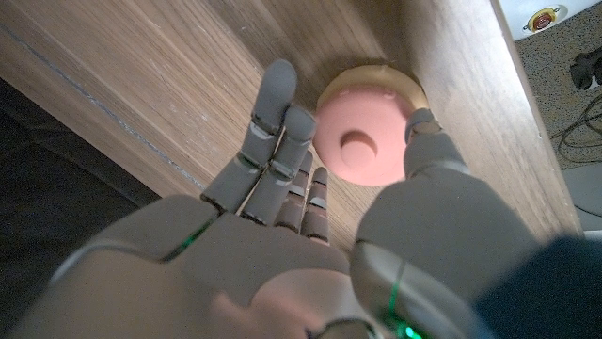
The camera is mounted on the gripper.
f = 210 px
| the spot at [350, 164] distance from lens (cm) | 16.7 |
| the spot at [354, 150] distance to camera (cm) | 15.7 |
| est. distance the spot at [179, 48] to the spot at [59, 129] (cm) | 54.5 |
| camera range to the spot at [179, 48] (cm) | 21.4 |
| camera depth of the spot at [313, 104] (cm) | 19.5 |
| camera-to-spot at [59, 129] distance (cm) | 50.5 |
